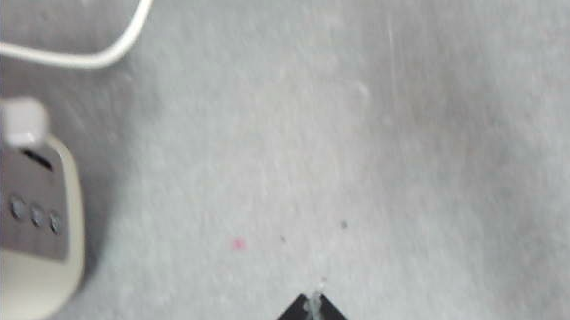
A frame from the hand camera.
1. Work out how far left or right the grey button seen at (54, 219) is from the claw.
Maybe 17.5 centimetres to the left.
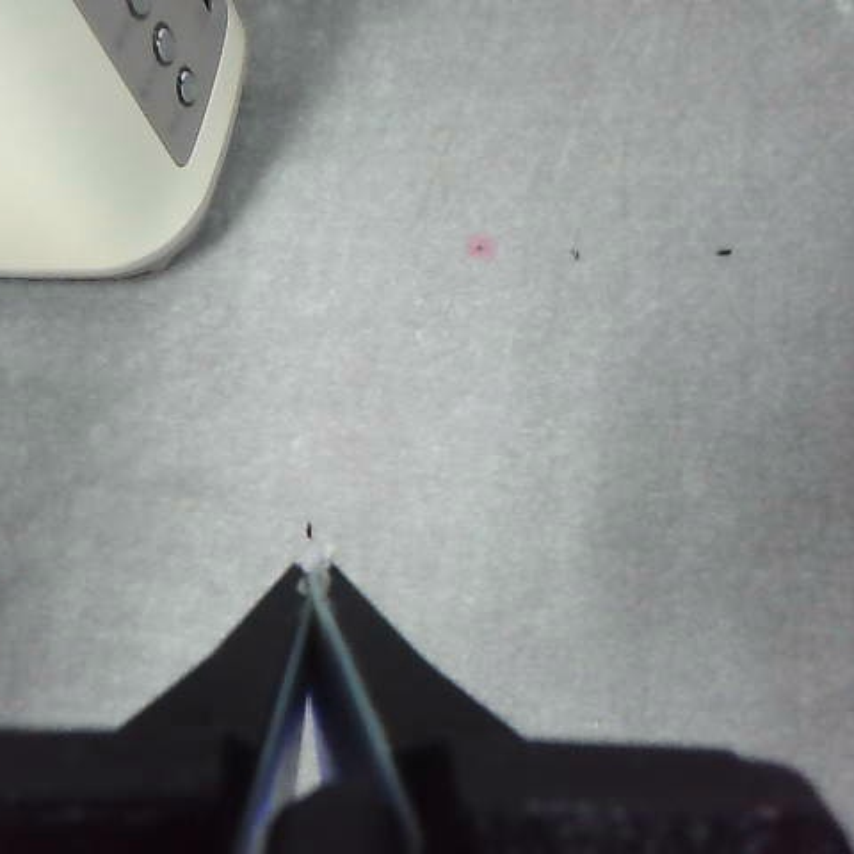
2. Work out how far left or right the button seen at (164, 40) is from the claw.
Maybe 5.6 centimetres to the left.
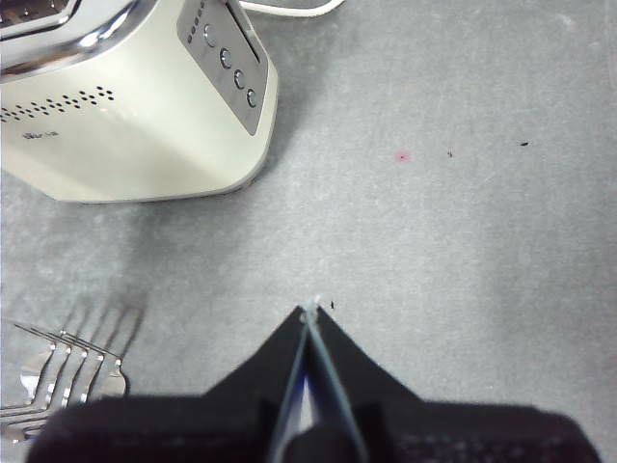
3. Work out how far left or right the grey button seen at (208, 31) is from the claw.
Maybe 7.0 centimetres to the left.
